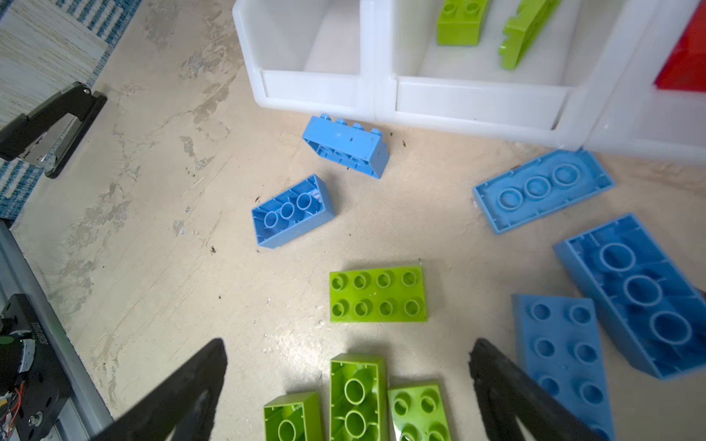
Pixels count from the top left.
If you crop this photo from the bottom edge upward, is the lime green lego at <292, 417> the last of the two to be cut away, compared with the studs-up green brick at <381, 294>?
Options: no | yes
no
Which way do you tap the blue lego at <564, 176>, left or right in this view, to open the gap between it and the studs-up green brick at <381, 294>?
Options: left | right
right
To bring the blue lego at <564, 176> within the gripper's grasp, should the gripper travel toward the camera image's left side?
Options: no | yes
no
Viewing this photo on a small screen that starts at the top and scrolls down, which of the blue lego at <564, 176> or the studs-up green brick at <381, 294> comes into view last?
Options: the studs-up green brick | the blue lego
the studs-up green brick
